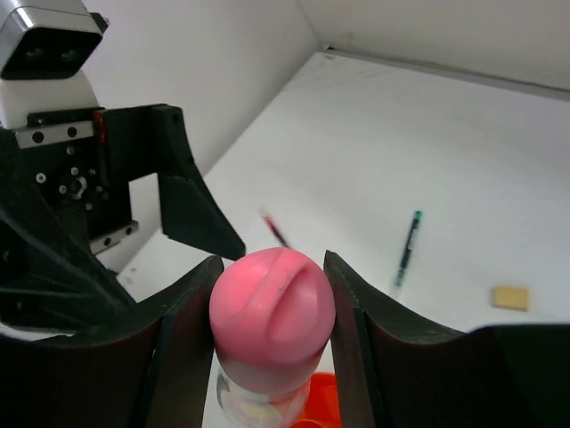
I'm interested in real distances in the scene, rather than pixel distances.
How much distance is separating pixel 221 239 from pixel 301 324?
6.61 inches

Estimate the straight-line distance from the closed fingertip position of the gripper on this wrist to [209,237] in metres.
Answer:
0.128

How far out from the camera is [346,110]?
670mm

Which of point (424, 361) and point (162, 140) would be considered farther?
point (162, 140)

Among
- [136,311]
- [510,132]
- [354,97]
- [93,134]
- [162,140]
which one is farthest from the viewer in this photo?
[354,97]

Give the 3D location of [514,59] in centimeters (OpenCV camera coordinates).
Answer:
(33.1, -22.8, 50.5)

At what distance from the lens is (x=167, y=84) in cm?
71.0

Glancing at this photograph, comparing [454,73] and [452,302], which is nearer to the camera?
[452,302]

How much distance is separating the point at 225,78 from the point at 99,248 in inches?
24.53

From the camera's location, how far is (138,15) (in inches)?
24.86

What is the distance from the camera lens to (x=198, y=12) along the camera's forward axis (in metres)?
0.684

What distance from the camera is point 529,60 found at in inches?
19.27

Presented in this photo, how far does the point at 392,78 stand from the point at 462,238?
0.354 m

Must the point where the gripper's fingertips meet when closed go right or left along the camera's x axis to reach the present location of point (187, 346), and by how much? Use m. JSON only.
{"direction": "left", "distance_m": 0.022}

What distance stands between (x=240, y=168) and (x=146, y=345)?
694mm

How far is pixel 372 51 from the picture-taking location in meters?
0.728

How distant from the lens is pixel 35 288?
177 millimetres

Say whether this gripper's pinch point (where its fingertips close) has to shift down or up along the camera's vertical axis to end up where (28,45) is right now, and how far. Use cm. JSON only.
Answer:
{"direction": "up", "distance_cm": 10.3}

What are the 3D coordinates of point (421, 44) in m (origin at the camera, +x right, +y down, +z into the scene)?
(0.238, -0.303, 0.614)

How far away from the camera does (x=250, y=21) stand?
0.747m

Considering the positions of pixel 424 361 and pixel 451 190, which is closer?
pixel 424 361

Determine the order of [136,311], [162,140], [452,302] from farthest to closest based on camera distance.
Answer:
1. [452,302]
2. [162,140]
3. [136,311]

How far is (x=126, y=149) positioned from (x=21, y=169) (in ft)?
0.264

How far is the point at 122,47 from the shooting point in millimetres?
639

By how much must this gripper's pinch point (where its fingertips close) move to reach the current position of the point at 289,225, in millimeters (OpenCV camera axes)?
(9, -4, 453)

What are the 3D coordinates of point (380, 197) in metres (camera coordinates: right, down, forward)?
(0.143, -0.029, 0.538)

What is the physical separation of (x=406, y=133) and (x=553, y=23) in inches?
8.66
